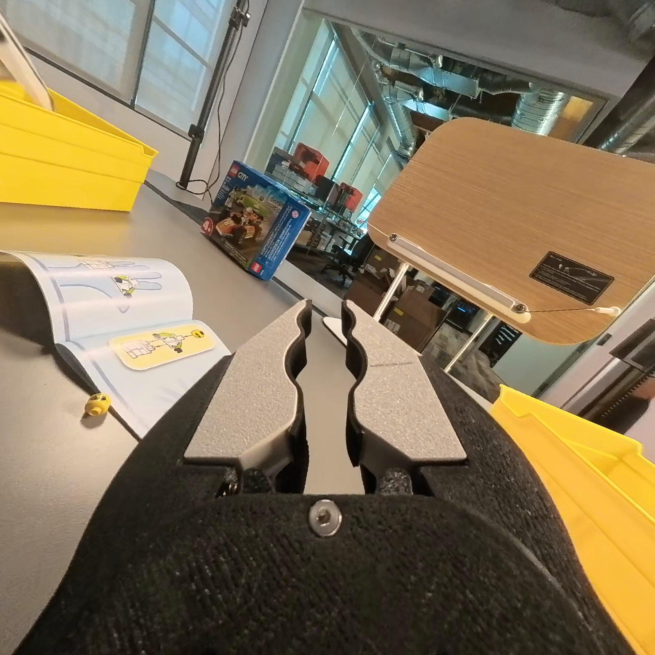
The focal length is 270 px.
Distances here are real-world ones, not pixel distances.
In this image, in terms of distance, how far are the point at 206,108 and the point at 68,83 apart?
234.9 centimetres

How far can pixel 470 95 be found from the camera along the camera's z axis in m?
3.07

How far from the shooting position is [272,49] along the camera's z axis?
2.82 m

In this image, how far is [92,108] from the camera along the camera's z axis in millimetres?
2234

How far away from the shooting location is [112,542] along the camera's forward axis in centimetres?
5.0

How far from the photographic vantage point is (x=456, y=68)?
112.85 inches

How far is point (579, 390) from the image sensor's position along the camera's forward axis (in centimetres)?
305.6

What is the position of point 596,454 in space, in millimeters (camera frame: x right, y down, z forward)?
(282, 133, 288)

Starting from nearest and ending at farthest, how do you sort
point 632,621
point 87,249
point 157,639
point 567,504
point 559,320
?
point 157,639
point 632,621
point 567,504
point 87,249
point 559,320

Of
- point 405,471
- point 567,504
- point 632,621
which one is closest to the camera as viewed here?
point 405,471

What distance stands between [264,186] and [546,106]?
400.4 cm

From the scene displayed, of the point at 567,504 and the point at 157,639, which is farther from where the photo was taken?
the point at 567,504

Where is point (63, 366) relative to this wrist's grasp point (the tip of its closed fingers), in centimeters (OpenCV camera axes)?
(-16.0, 3.7, 1.4)

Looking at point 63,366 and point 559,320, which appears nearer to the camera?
point 63,366

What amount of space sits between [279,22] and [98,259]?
3946 millimetres

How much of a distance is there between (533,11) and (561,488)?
335.9cm

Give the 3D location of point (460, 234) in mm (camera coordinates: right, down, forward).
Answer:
(186, -131, 386)

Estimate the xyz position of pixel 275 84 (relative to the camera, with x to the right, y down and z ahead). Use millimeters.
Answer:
(-579, -2687, 3038)

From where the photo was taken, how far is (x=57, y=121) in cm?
28.0

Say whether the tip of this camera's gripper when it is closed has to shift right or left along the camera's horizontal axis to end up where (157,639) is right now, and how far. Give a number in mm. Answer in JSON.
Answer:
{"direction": "left", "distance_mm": 23}

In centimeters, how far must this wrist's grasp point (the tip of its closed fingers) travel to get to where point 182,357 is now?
13.3

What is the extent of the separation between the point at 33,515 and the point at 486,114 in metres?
4.97

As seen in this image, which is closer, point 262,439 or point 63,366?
point 262,439

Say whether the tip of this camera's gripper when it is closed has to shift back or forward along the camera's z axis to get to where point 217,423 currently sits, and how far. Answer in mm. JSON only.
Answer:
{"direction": "back", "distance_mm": 81}

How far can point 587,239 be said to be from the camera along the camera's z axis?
0.32 metres

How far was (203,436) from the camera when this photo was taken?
2.71 inches

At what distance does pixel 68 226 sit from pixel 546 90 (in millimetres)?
4038
